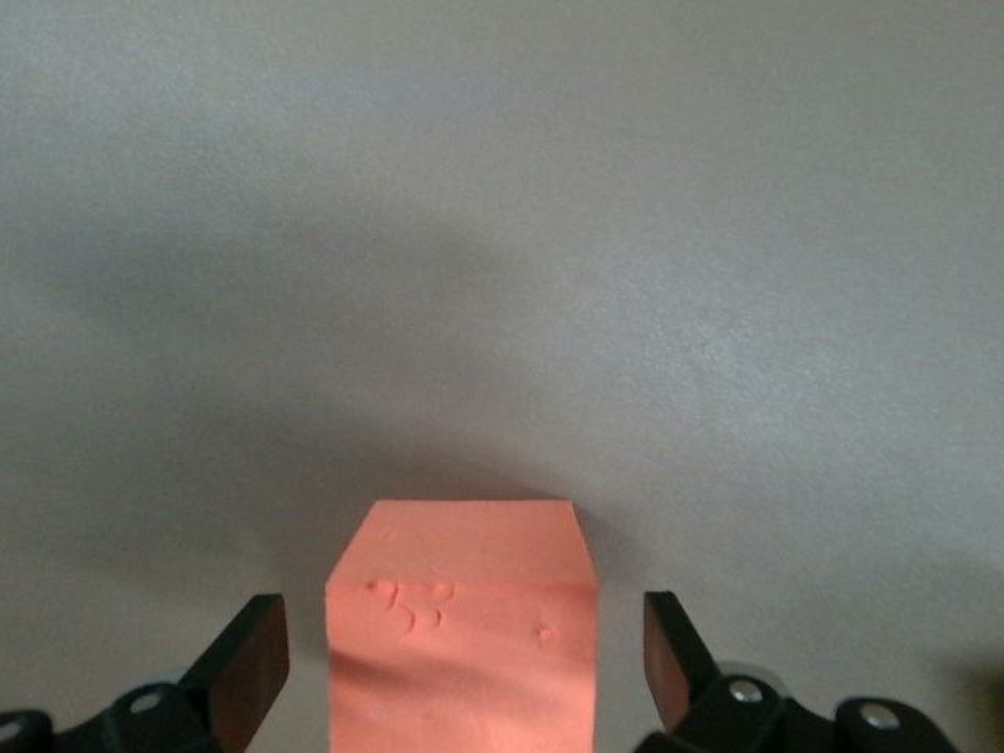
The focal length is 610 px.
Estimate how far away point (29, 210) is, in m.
0.177
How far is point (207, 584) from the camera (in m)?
0.193
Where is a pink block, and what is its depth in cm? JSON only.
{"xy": [461, 603], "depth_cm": 13.5}
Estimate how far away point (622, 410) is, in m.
0.188
